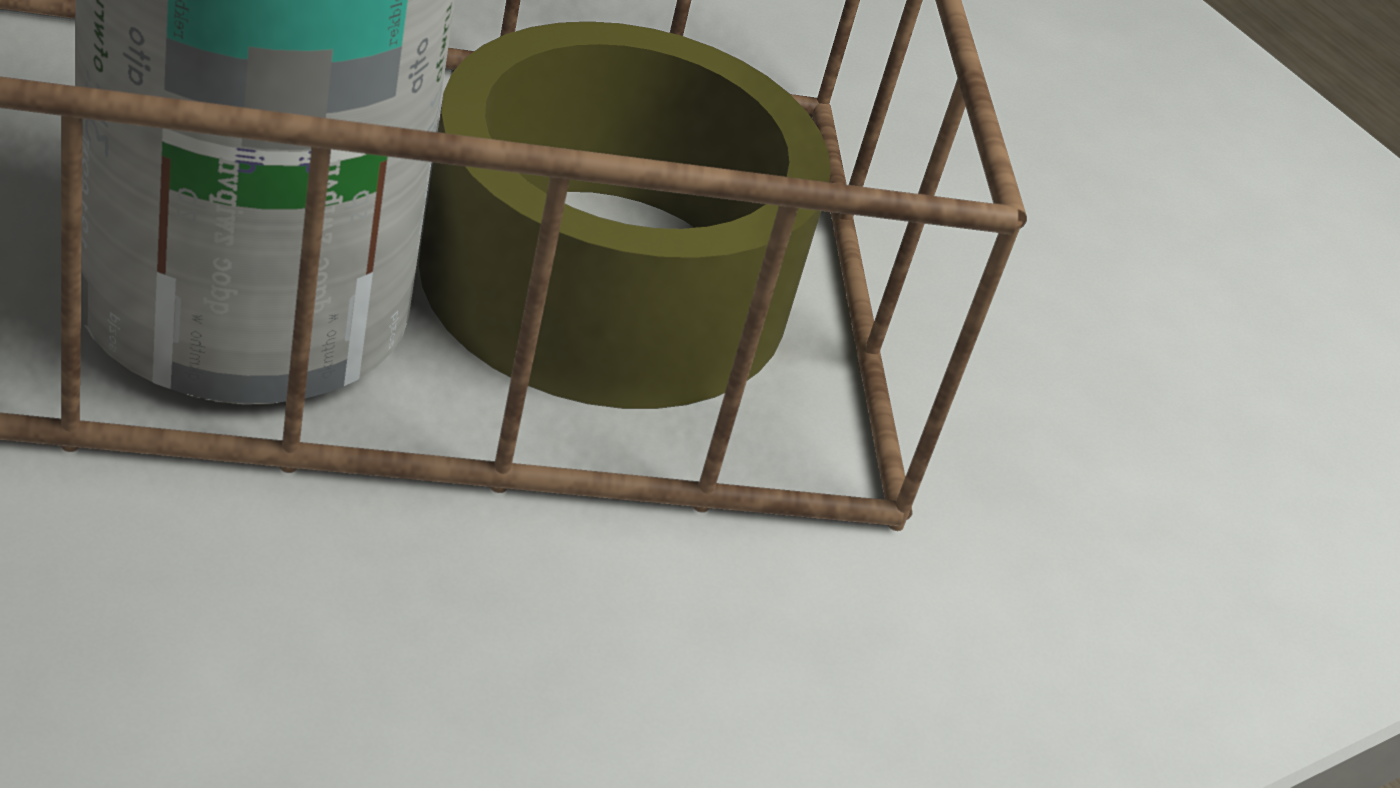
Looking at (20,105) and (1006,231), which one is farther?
(1006,231)

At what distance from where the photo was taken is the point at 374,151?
1.327 feet

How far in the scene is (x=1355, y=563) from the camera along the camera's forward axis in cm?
51.5

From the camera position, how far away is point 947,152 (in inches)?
19.10

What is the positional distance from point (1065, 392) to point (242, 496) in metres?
0.217

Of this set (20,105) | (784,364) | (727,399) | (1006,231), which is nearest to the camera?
(20,105)

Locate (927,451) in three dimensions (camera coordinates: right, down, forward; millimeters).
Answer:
(52, 13, 473)

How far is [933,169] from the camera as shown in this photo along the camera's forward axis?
1.602 feet

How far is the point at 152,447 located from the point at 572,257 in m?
0.103

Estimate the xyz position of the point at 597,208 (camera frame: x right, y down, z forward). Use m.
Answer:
(-0.028, -0.050, 0.560)

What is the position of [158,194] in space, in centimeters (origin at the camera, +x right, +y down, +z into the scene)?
(-11.4, -4.2, 43.2)

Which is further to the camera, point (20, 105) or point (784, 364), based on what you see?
point (784, 364)

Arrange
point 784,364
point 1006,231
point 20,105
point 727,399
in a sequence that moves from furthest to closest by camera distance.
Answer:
point 784,364
point 727,399
point 1006,231
point 20,105

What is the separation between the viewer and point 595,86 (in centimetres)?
54.0

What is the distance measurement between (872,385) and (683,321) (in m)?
0.059

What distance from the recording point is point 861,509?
48.4 cm

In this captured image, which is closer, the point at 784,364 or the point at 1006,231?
the point at 1006,231

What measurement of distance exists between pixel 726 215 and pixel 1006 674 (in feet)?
0.508

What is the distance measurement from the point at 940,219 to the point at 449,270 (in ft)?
0.440

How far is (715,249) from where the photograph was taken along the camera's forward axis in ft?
1.565

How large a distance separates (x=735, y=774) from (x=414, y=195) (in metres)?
0.146

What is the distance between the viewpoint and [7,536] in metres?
0.433

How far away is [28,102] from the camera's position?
39.1 centimetres
